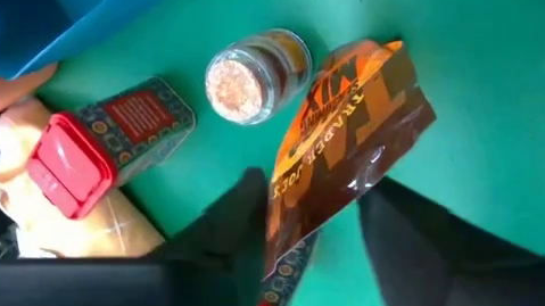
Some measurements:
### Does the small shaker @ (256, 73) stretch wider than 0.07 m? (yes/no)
No

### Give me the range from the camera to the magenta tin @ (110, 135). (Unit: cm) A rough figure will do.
It's roughly 20 cm from the lens.

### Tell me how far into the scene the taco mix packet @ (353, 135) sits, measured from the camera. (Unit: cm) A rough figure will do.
Roughly 8 cm.

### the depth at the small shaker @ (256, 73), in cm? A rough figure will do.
Around 17 cm.

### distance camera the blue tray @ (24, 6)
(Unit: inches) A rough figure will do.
The camera is 10 in from the blue tray @ (24, 6).

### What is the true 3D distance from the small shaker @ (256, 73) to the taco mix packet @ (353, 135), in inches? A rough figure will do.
About 4 in.

